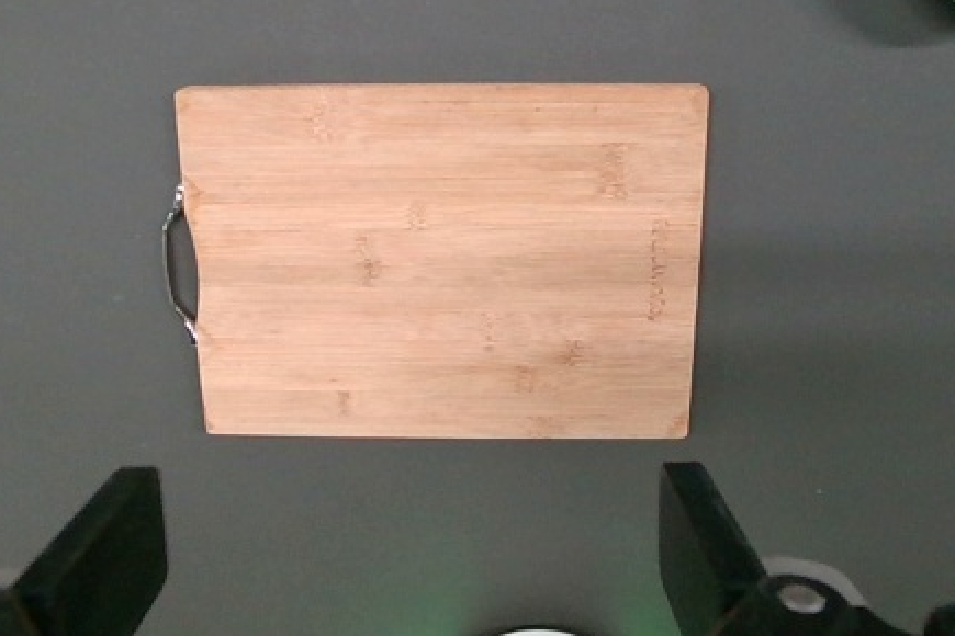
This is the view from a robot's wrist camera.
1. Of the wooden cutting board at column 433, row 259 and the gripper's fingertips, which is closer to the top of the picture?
The wooden cutting board at column 433, row 259
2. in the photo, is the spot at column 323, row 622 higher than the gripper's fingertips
No
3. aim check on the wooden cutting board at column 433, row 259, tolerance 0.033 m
Yes
